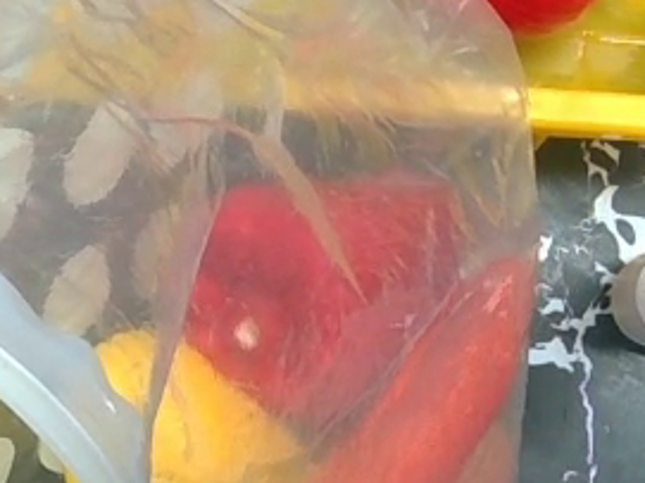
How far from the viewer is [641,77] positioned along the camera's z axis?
15.37 inches

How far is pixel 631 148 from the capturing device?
1.280 feet

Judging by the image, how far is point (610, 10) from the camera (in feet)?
1.290

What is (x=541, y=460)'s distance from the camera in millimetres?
377

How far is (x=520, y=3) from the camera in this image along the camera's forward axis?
0.343m

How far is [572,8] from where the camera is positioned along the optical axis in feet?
1.138
